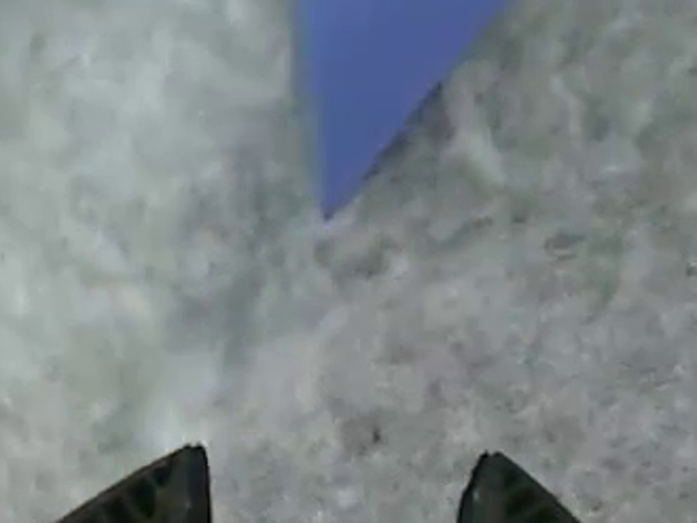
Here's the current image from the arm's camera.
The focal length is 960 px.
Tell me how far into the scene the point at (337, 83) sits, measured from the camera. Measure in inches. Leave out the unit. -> 5.3
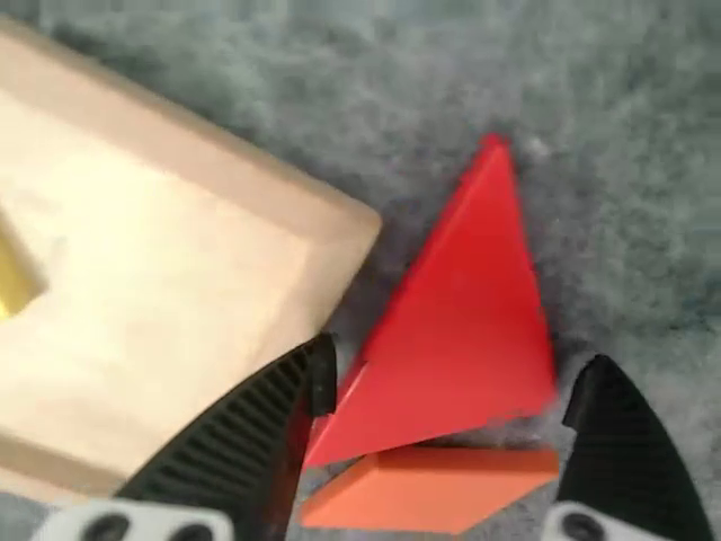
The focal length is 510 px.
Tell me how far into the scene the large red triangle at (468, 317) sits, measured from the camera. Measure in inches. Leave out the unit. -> 4.5
